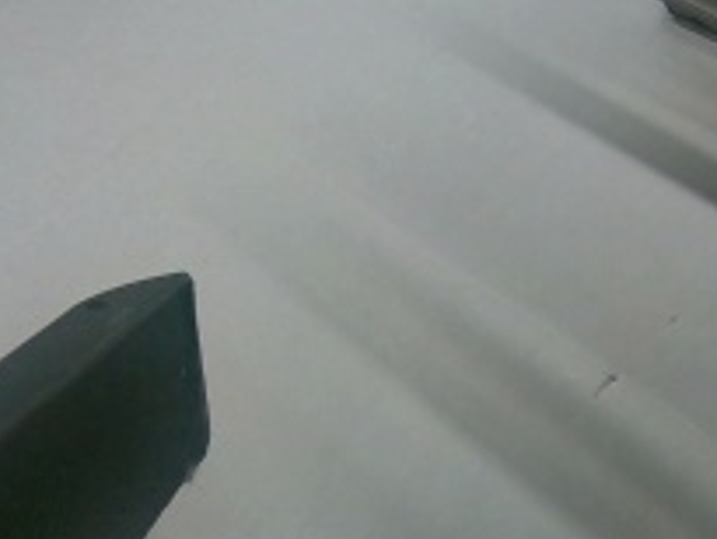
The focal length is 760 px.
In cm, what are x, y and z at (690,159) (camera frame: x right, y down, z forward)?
(7.5, -2.5, 16.1)

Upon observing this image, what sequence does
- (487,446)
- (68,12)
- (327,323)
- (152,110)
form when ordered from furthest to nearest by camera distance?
(68,12)
(152,110)
(327,323)
(487,446)

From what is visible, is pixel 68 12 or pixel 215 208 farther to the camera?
pixel 68 12

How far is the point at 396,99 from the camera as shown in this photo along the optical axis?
188mm

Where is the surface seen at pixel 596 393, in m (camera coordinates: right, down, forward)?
(0.045, 0.023, 0.138)

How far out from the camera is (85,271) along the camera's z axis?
178mm

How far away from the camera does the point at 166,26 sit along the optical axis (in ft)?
0.715

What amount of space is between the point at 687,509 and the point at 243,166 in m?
0.122

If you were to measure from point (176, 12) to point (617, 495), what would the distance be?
173mm

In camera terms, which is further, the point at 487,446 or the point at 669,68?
the point at 669,68

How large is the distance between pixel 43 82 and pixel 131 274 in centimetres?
7.1

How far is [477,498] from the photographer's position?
0.133 metres

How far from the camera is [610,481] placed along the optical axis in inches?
5.10

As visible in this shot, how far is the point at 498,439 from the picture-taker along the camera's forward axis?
138mm

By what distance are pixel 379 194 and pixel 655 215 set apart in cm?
6.1

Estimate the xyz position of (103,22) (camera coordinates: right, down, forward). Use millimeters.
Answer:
(-69, -68, 224)

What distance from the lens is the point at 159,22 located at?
220 millimetres

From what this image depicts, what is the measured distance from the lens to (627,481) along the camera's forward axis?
0.129 meters

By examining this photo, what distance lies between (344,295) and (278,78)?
6.8 cm

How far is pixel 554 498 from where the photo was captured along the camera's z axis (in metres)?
0.130

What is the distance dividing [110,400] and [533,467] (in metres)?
0.083

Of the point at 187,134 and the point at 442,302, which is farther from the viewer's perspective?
the point at 187,134

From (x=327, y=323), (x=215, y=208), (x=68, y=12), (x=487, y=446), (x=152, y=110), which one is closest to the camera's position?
(x=487, y=446)
